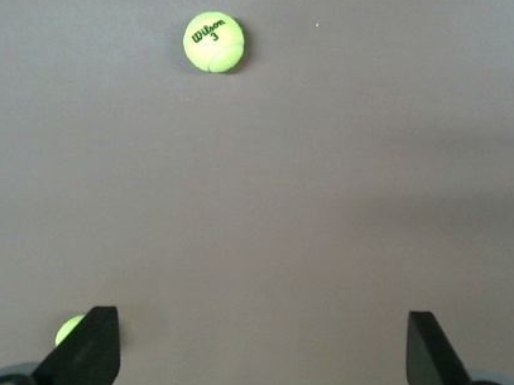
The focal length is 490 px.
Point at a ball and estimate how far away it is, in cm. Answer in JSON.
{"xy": [212, 37], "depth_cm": 53.8}
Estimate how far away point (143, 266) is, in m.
0.642
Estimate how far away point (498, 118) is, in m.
0.606
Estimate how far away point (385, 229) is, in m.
0.630
